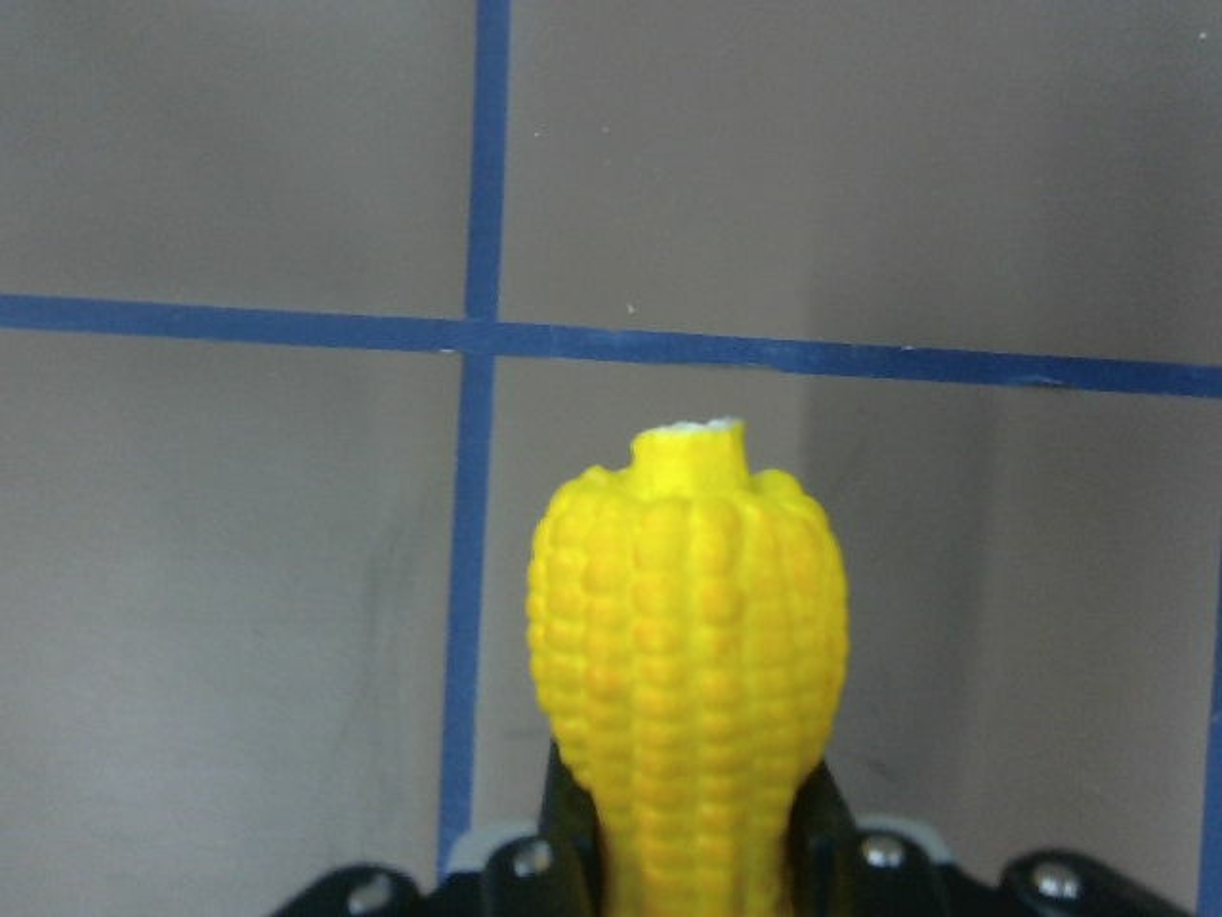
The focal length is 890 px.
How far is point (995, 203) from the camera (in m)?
0.268
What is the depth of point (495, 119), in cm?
26.4
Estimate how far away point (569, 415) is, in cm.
26.7
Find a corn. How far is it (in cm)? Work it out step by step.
Position in the image: (690, 629)
Edge pixels: (531, 668), (844, 668)
Size in pixels = 844 − 531 = 313 px
Actual size ≈ 4.7 cm
Distance from the camera = focal length × actual size / size in pixels = 890 × 4.7 / 313 = 13.4 cm
